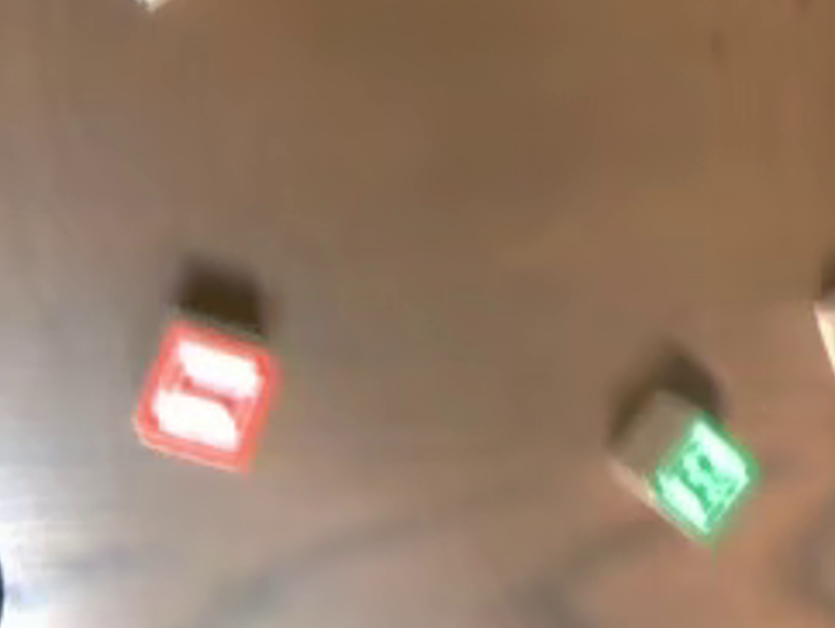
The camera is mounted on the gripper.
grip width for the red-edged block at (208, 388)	3.2 centimeters
